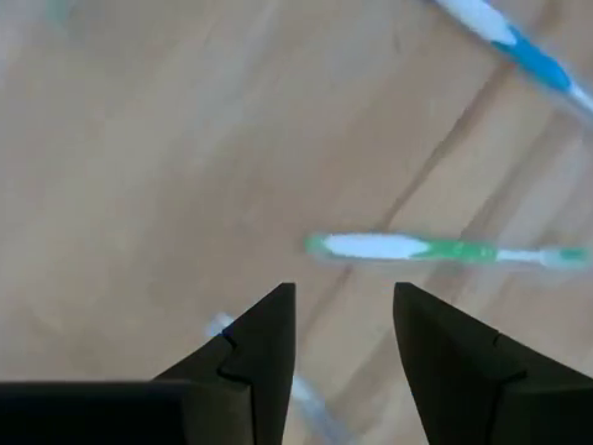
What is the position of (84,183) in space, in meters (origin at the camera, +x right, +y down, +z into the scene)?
(-0.102, -0.019, 0.194)

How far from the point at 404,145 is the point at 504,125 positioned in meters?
0.07

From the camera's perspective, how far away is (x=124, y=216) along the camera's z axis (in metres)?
0.20

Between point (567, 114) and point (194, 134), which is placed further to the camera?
point (567, 114)

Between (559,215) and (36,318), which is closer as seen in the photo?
(36,318)

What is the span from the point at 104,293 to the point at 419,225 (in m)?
0.17

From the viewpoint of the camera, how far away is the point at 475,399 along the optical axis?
0.06 meters

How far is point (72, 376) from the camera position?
0.20 m

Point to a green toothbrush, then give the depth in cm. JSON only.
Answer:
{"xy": [451, 251], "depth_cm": 24.1}

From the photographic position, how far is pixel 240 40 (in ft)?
0.66

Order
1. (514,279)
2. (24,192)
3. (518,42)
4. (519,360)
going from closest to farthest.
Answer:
(519,360) → (24,192) → (518,42) → (514,279)

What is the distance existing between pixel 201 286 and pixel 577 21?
0.892 feet

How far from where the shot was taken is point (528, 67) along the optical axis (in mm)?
234

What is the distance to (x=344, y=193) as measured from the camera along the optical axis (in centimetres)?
22.2

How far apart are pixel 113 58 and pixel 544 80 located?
0.793 ft

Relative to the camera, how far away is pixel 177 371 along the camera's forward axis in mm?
62

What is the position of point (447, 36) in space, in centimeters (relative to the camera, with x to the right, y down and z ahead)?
(8.5, -10.4, 22.2)

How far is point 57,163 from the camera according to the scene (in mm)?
190
